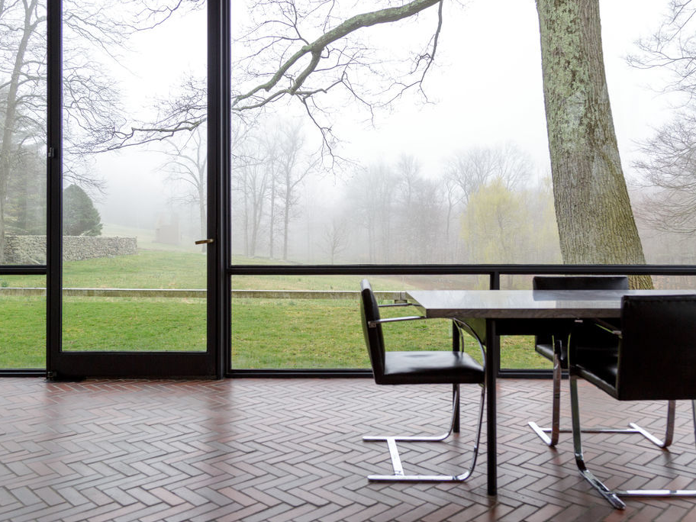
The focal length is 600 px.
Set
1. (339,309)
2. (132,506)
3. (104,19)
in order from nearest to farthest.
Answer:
(132,506)
(104,19)
(339,309)

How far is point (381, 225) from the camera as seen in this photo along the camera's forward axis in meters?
5.76

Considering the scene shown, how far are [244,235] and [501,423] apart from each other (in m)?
2.65

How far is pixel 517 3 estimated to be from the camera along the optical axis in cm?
581

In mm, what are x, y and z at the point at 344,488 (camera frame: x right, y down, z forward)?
(-16, 1038, 2773)

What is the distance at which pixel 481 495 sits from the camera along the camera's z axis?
106 inches

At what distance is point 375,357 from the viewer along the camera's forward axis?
112 inches

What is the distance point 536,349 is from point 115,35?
4.20 meters

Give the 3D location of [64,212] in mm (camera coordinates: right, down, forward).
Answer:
(-2361, -406, 4935)

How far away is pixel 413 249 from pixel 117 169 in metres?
2.75

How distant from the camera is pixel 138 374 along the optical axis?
16.0 ft

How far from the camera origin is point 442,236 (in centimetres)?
590

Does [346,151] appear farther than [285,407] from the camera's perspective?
Yes

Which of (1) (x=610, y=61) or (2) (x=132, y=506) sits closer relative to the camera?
(2) (x=132, y=506)

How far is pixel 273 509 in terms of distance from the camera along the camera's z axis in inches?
100

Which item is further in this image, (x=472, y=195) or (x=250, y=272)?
(x=472, y=195)

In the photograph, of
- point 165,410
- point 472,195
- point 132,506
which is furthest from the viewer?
point 472,195

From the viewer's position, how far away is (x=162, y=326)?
4.99 meters

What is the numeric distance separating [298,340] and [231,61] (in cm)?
414

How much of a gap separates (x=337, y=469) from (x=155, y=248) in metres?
2.83

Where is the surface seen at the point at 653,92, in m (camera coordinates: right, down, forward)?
(2.85, -1.57, 5.49)

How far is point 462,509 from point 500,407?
5.33ft

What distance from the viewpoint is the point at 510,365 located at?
5250mm
